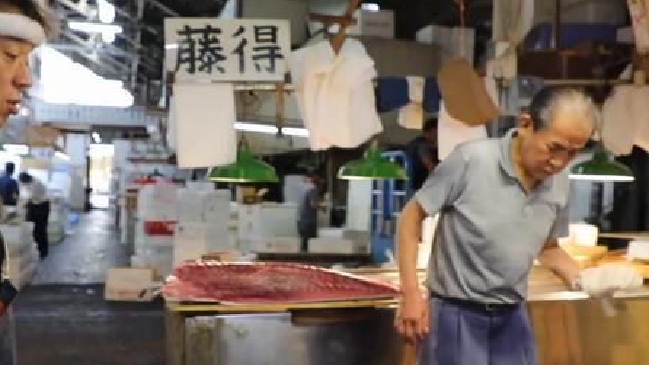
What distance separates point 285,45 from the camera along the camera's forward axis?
4.54 meters

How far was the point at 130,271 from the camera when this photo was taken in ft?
32.0

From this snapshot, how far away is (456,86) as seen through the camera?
503cm

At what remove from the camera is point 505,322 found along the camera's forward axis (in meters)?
2.98

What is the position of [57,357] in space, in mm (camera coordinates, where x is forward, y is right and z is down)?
(6506, -2796, 1828)

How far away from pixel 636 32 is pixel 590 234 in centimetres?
185

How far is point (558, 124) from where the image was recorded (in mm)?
2732

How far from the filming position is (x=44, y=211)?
14560 millimetres

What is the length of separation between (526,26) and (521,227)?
374 centimetres

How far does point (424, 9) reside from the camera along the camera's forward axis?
13510 millimetres

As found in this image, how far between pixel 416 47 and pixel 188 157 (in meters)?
7.61

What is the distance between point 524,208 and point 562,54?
2.85 m

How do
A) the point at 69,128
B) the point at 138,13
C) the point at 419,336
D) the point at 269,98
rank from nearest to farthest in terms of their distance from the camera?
the point at 419,336 → the point at 269,98 → the point at 138,13 → the point at 69,128

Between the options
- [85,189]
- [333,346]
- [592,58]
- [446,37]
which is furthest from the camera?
[85,189]

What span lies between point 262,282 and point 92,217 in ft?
102

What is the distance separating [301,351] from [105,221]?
2769 cm

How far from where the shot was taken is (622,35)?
5.41 m

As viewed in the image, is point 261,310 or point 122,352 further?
point 122,352

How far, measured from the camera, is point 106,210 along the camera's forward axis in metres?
36.7

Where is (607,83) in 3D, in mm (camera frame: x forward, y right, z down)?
(5270, 2211, -772)

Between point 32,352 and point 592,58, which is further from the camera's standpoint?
point 32,352

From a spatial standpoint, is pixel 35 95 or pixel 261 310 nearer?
pixel 261 310

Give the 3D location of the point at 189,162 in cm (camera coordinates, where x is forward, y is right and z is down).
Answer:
(431, -91, -14)
